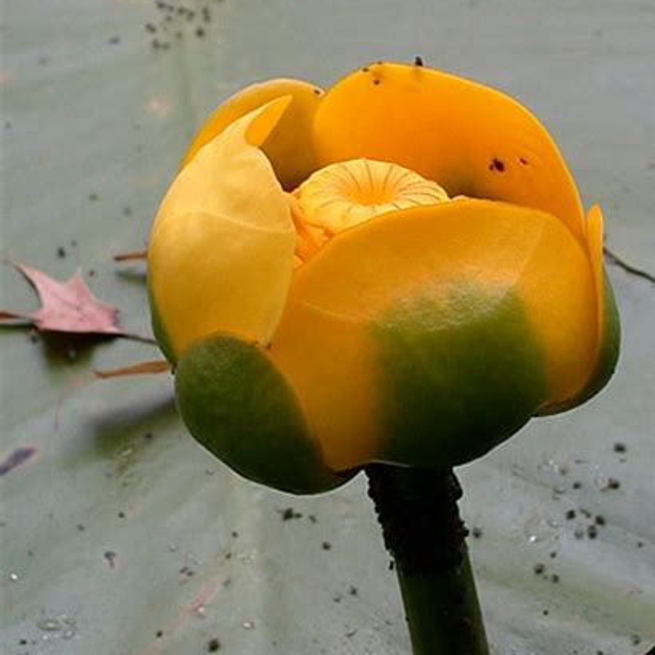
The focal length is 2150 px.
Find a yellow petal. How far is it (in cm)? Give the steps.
Position in the image: (428, 302)
Edge pixels: (278, 363), (585, 258)
Size in the image = sqrt((585 - 278)^2 + (363 - 258)^2) = 324 px
Actual size: about 3.0 cm
Distance = focal length * actual size / size in the image = 2150 * 3.0 / 324 = 19.9 cm
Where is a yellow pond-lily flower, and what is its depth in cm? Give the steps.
Position in the image: (376, 277)
Edge pixels: (152, 299), (599, 254)
Size in the image = sqrt((599 - 152)^2 + (299 - 254)^2) = 449 px
Actual size: about 4.2 cm
Distance = focal length * actual size / size in the image = 2150 * 4.2 / 449 = 20.1 cm
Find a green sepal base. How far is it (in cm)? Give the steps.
Position in the image: (250, 416)
Edge pixels: (189, 349), (320, 492)
Size in the image = sqrt((320 - 189)^2 + (492 - 349)^2) = 194 px
Actual size: about 1.8 cm
Distance = focal length * actual size / size in the image = 2150 * 1.8 / 194 = 19.9 cm
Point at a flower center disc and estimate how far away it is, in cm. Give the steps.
Position in the image: (361, 194)
Edge pixels: (297, 202), (443, 189)
Size in the image = sqrt((443 - 297)^2 + (202 - 189)^2) = 147 px
Actual size: about 1.4 cm
Distance = focal length * actual size / size in the image = 2150 * 1.4 / 147 = 20.5 cm
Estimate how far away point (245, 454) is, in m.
0.205
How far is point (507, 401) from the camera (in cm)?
20.2
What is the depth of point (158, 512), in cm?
30.7
